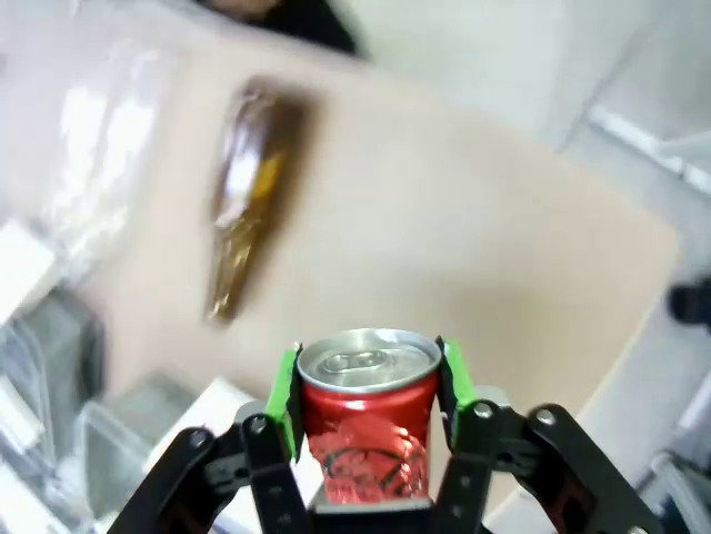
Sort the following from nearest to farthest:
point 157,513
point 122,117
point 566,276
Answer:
point 157,513
point 566,276
point 122,117

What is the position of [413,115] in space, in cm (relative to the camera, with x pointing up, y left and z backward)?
(11.9, -4.8, -27.6)

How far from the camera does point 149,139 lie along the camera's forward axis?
1.133 ft

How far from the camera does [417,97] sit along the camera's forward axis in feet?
0.892

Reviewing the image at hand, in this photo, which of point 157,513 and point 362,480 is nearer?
point 157,513

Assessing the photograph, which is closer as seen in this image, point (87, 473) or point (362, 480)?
point (362, 480)

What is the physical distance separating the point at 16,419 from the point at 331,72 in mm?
564

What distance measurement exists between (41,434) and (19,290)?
214mm

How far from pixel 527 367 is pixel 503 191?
0.413ft

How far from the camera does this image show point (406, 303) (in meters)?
0.299

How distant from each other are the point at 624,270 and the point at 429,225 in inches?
5.78

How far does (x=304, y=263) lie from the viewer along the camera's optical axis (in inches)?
12.68

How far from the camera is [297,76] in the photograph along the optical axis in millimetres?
296

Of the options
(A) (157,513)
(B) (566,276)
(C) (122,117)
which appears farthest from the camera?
(C) (122,117)

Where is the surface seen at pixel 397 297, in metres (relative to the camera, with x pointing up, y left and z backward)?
(-0.014, -0.037, -0.301)

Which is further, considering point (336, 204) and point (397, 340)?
point (336, 204)

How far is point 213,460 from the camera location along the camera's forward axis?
0.317 feet

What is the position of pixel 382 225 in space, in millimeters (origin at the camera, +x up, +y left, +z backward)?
(40, -25, -297)

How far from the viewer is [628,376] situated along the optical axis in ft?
2.769

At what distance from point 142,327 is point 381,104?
33.4cm

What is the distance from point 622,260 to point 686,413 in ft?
3.238

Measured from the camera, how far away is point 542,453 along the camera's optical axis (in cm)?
9.2

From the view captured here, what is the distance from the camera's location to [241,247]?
30.8cm
